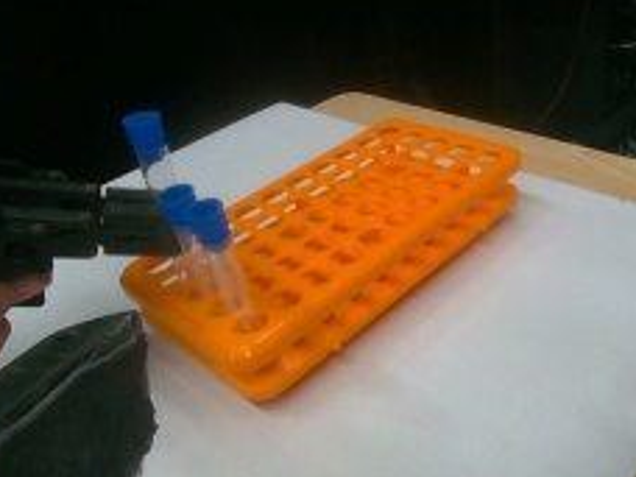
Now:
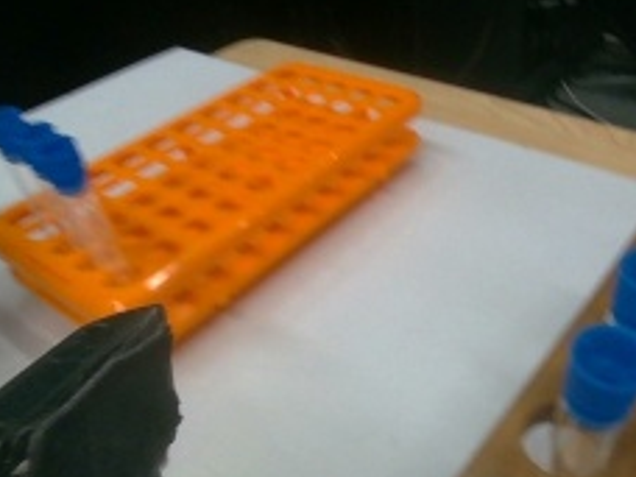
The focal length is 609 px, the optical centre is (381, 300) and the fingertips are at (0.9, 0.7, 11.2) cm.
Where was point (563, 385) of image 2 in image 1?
out of view
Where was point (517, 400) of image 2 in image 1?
out of view
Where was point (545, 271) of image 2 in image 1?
out of view
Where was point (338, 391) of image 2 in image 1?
[448, 440]
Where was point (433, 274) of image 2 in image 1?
[536, 326]
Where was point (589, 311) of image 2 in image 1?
out of view
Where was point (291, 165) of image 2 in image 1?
[399, 219]
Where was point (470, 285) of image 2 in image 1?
[573, 338]
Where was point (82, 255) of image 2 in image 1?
[211, 302]
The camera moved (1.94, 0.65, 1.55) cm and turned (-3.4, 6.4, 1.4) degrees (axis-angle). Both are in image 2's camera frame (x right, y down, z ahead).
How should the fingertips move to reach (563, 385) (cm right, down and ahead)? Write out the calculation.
Same point in image 1: out of view, so can't triangulate
Depth ≈ 16.3 cm
Right of the camera = (x - centre x) · depth / focal length = (563 - 381) · 16.3 / 609 = 4.9 cm
Down from the camera = (y - centre y) · depth / focal length = (385 - 300) · 16.3 / 609 = 2.3 cm
From the fingertips = (right, down, depth) - fingertips = (4.9, 2.3, 16.3) - (0.9, 0.7, 11.2) = (4.0, 1.6, 5.1) cm
Would closing now pinch that exact spot? no
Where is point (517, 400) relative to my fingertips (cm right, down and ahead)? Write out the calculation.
Same point in image 1: out of view, so can't triangulate
Depth ≈ 16.1 cm
Right of the camera = (x - centre x) · depth / focal length = (517 - 381) · 16.1 / 609 = 3.6 cm
Down from the camera = (y - centre y) · depth / focal length = (400 - 300) · 16.1 / 609 = 2.6 cm
From the fingertips = (right, down, depth) - fingertips = (3.6, 2.6, 16.1) - (0.9, 0.7, 11.2) = (2.7, 1.9, 4.9) cm
Would closing now pinch that exact spot? no
